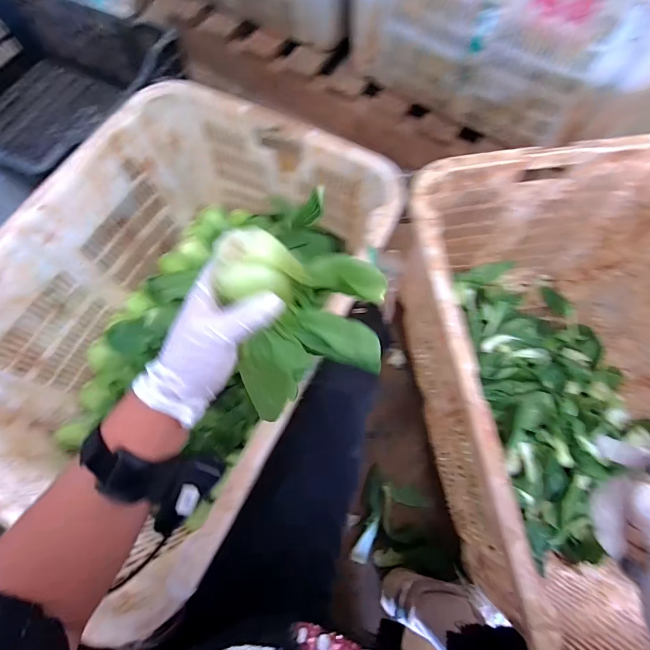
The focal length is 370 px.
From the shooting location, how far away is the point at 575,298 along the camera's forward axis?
2.659ft

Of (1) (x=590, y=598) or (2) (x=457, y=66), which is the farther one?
(2) (x=457, y=66)

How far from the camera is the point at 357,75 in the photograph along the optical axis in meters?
0.917

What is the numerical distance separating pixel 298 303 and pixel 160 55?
0.668 metres

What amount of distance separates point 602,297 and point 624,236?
0.127m

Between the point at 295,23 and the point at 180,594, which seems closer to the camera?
the point at 180,594

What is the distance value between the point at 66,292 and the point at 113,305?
0.355 feet

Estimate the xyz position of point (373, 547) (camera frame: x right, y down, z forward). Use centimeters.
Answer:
(9.1, 41.5, 68.5)

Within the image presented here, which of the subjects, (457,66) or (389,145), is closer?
(457,66)

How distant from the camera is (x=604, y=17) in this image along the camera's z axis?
0.562 metres

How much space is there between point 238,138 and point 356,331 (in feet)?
1.578

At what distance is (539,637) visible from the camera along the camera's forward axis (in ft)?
1.151

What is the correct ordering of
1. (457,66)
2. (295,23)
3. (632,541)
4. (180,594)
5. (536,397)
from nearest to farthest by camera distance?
(632,541)
(180,594)
(536,397)
(457,66)
(295,23)

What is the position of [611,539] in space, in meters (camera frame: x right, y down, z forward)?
(0.196, 0.147, 0.252)

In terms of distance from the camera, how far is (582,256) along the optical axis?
77.8cm

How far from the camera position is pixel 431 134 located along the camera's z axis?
34.97 inches

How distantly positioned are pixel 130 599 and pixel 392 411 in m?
0.525

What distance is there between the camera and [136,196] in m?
0.680

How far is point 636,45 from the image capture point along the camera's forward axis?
563 millimetres

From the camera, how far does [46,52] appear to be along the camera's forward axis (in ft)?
3.218

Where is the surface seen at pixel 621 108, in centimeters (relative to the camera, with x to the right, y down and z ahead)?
(56.7, -41.5, 70.4)

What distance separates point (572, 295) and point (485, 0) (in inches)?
23.17

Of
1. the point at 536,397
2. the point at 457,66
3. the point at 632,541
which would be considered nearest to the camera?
the point at 632,541
